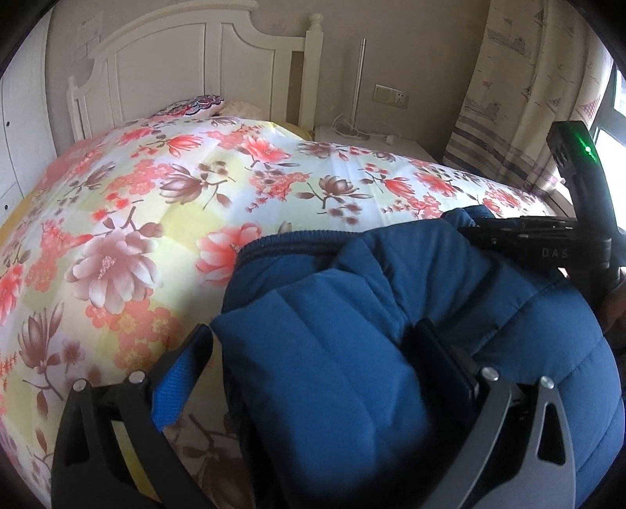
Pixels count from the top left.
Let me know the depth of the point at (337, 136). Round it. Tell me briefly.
From the viewpoint of this photo, the point at (337, 136) is 91cm away.
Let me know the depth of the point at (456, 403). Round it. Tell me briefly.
From the viewpoint of this photo, the point at (456, 403) is 6cm away.
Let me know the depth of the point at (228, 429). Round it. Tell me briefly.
From the viewpoint of this photo, the point at (228, 429) is 11cm away.
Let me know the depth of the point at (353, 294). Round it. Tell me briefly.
From the viewpoint of this photo, the point at (353, 294) is 11cm away.
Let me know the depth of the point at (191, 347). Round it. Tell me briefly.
From the viewpoint of this photo, the point at (191, 347) is 9cm away.
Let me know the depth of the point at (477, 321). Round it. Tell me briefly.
From the viewpoint of this photo, the point at (477, 321) is 11cm away.
